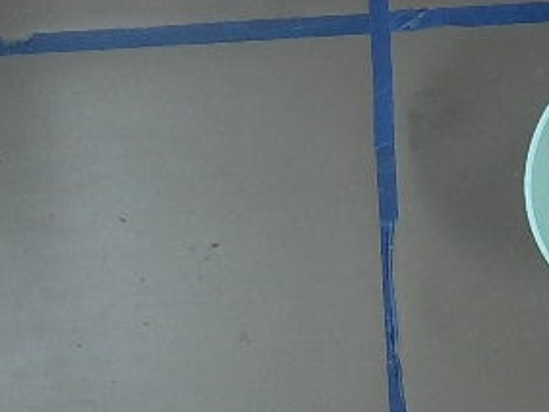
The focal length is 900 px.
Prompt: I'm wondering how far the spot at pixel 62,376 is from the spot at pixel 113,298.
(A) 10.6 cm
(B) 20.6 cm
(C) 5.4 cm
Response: C

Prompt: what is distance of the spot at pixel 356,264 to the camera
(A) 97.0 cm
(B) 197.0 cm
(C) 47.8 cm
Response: C

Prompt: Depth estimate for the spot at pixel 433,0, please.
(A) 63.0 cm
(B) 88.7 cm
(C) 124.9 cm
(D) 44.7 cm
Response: D

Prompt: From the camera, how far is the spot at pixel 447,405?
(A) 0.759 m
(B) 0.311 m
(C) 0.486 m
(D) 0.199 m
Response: C

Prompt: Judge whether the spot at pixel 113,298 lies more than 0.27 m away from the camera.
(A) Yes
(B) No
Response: A

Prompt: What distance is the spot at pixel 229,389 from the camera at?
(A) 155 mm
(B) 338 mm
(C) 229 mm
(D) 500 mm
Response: D

